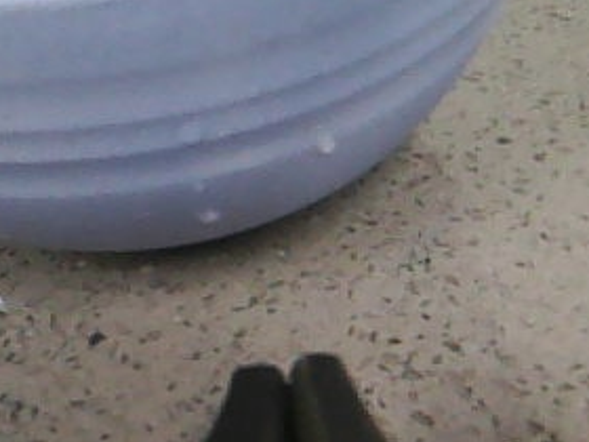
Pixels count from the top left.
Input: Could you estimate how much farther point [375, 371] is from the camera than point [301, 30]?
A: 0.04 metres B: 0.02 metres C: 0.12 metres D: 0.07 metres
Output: A
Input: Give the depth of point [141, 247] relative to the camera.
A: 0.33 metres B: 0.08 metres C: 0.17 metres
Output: C
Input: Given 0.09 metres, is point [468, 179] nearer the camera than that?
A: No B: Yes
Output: A
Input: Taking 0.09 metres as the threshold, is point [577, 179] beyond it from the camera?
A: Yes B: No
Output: A
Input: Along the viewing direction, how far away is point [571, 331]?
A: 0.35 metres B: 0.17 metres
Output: B
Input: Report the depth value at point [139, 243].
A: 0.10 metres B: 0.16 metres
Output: B
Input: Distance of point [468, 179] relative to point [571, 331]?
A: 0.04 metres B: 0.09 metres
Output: A
